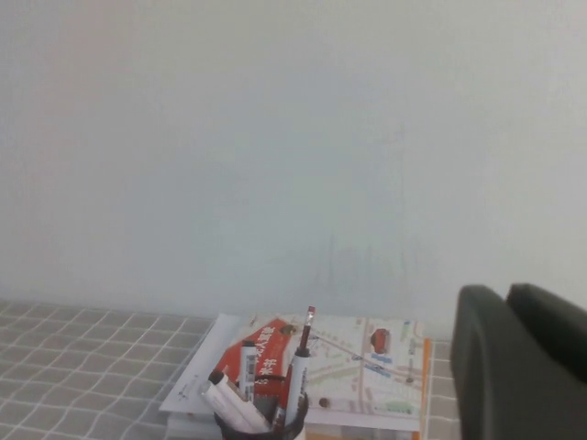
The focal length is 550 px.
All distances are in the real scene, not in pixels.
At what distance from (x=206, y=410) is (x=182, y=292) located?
0.969 ft

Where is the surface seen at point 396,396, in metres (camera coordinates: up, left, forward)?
(-0.185, -0.120, 0.604)

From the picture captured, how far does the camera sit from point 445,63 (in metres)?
0.644

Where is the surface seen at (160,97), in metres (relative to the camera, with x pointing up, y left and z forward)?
(0.176, 0.172, 0.760)

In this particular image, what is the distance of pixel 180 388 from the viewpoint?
0.661 meters

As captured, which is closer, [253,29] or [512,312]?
[512,312]

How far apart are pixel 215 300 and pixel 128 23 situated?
420mm

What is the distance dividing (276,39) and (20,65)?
1.267 feet

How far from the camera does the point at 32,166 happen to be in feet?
2.843

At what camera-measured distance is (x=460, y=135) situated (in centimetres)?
67.3

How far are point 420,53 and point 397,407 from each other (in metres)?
0.399

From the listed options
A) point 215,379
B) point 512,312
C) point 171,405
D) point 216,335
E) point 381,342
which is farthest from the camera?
point 216,335

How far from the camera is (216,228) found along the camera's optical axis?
2.697ft

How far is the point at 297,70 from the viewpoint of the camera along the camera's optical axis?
69.3 cm

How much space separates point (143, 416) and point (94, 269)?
1.048 ft

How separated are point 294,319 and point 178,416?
0.667 ft

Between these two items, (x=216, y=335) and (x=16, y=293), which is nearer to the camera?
(x=216, y=335)

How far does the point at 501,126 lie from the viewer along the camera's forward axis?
657 mm

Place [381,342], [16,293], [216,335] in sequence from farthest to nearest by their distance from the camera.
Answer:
1. [16,293]
2. [216,335]
3. [381,342]

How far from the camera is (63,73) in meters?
0.787

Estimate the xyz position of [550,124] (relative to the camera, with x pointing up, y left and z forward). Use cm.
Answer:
(11.7, -30.3, 64.1)

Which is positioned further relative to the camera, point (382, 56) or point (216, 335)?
point (216, 335)

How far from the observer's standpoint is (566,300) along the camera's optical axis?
2.363ft
